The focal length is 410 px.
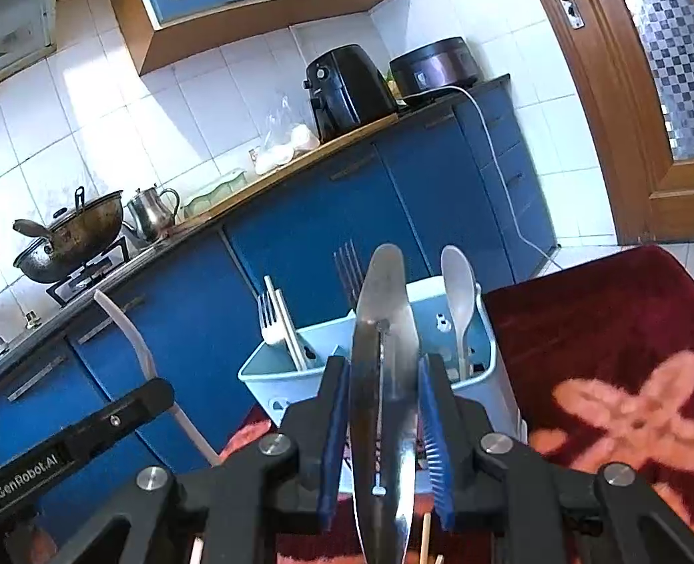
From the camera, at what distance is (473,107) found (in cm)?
125.1

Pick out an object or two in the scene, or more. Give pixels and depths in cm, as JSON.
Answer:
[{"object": "shiny steel spoon bowl", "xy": [384, 374], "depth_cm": 12.2}]

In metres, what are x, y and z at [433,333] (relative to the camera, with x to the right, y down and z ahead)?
(0.064, 0.039, 0.298)

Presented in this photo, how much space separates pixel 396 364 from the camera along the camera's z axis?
0.124m

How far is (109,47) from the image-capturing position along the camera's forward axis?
1019 mm

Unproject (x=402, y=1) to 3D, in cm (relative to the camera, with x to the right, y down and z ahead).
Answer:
(21.9, -121.8, 146.2)

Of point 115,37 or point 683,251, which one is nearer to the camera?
point 115,37

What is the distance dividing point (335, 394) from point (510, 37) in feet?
5.284

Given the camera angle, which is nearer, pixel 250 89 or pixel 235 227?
pixel 235 227

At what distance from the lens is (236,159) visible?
1316 millimetres

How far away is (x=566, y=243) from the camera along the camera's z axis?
5.227 feet

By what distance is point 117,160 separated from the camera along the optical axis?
1085 millimetres

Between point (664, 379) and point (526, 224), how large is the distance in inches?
51.79

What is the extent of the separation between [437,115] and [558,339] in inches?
38.04

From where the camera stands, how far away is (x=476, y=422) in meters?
0.090

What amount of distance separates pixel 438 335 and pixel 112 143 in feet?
3.960

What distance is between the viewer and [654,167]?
3.617 feet

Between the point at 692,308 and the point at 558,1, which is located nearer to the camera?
the point at 692,308
